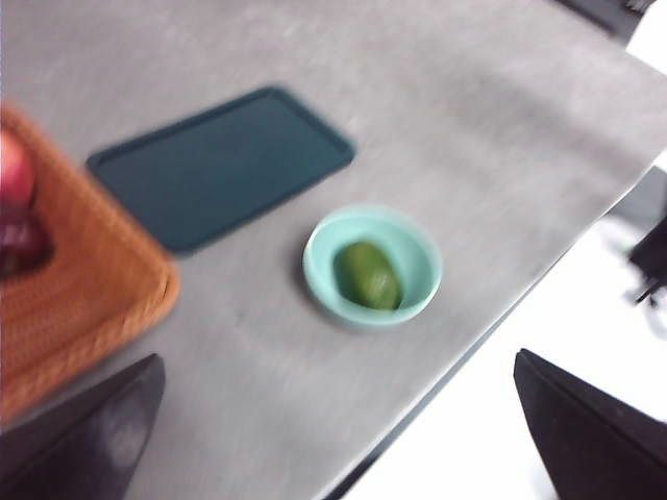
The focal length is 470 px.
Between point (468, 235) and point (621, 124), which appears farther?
point (621, 124)

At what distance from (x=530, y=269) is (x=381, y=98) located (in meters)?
0.309

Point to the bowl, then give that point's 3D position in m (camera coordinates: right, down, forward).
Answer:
(419, 253), at (0.075, 0.003, 0.451)

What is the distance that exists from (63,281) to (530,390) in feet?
1.357

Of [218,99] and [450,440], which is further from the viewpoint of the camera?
[218,99]

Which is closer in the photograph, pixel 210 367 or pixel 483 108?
pixel 210 367

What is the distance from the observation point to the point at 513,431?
1.417 ft

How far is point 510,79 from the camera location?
0.736 metres

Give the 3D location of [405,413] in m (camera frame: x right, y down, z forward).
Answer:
(0.054, 0.137, 0.399)

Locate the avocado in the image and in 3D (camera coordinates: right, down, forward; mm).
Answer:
[370, 276], at (27, 24, 432)

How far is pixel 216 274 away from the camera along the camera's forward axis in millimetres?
445

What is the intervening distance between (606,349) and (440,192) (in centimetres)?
24.5

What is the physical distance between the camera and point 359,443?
0.375m

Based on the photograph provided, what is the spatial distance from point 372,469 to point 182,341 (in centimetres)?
18.9

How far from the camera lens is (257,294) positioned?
1.442 feet

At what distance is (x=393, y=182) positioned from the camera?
0.557m

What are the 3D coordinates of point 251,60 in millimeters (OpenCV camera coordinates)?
(-124, -263, 658)

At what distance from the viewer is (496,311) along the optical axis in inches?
18.60

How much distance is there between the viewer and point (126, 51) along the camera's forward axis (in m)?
0.627
